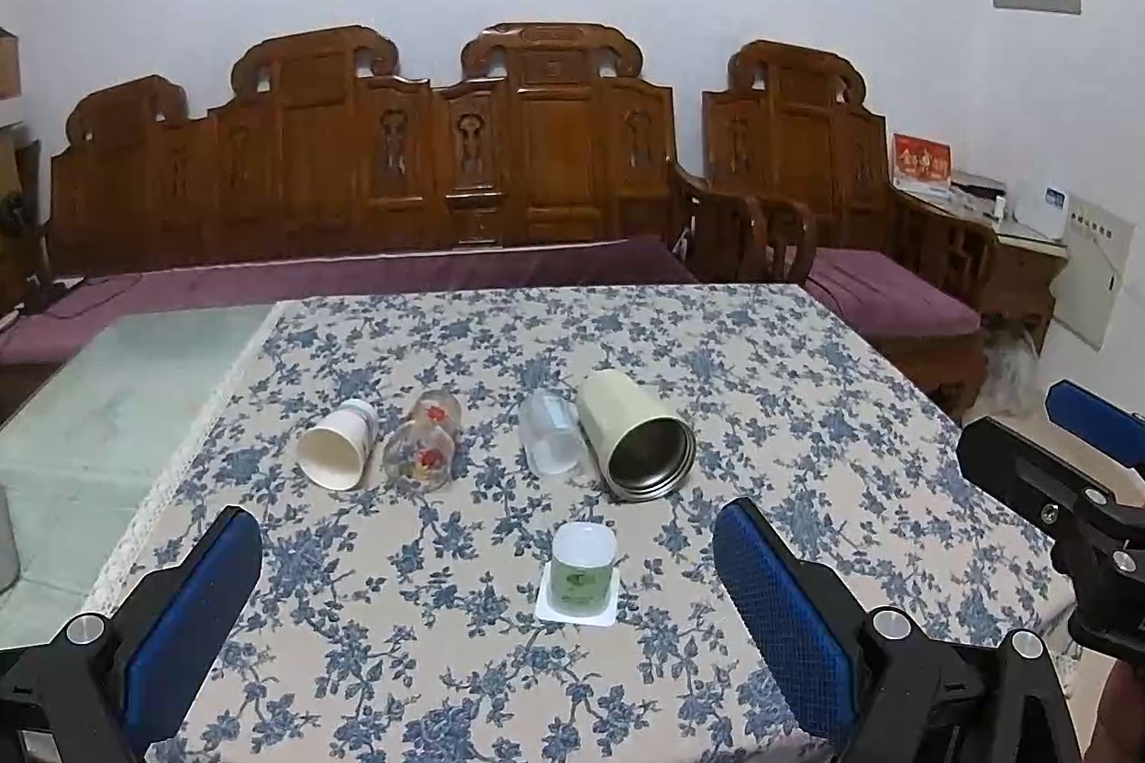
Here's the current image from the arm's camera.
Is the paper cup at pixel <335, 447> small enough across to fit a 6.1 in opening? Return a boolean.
true
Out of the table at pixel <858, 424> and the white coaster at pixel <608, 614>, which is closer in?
the white coaster
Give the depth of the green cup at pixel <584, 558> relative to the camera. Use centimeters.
37.5 cm
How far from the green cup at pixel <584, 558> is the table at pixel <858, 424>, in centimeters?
44.1 cm
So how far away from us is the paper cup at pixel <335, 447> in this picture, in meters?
0.519 m
